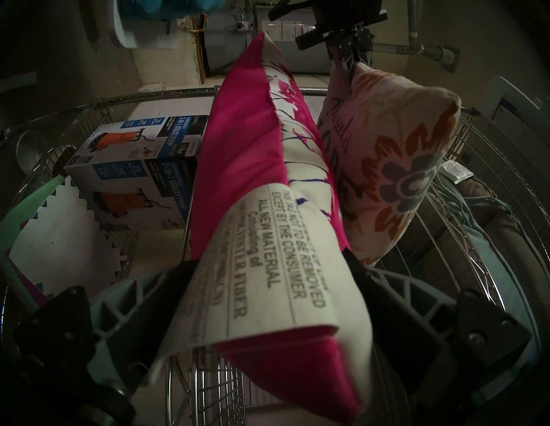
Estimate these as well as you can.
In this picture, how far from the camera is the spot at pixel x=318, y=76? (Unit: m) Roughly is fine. 2.11
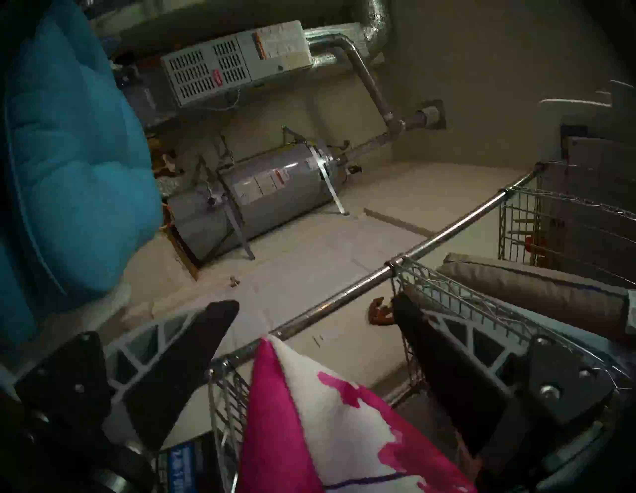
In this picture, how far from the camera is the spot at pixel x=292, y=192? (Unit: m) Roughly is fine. 2.02
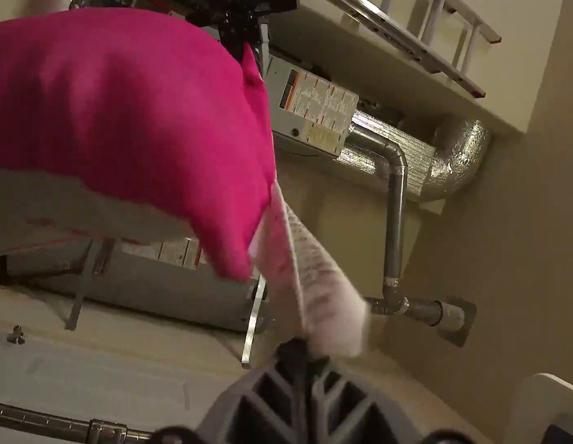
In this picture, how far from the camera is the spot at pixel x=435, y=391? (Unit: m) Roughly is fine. 2.34
